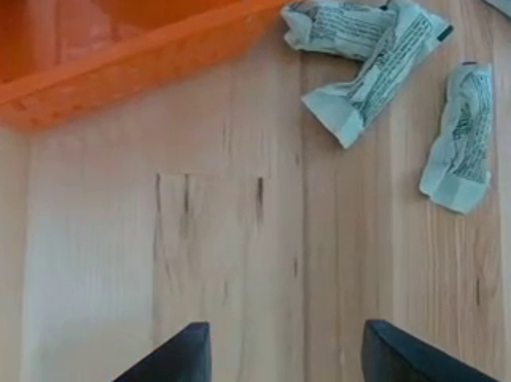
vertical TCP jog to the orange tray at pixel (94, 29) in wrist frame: 3 inches up
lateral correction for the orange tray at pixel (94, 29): Left
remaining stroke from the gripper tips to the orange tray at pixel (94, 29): 4 inches
